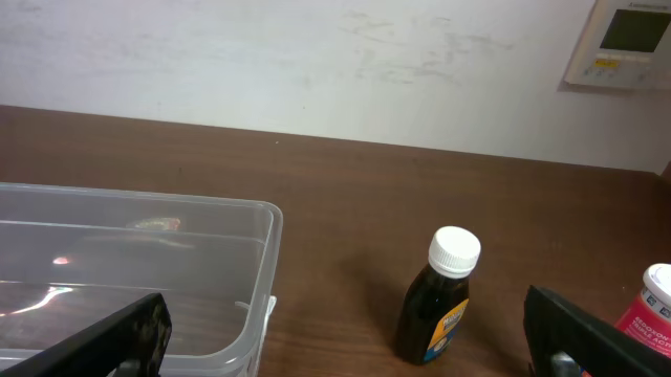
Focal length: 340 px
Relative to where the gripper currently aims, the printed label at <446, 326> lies 8.0 centimetres to the right and 11.7 centimetres down.
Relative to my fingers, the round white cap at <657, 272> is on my right.
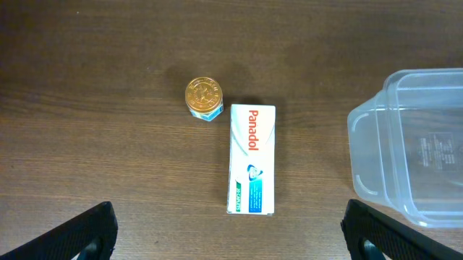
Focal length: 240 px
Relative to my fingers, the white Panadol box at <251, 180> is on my right.
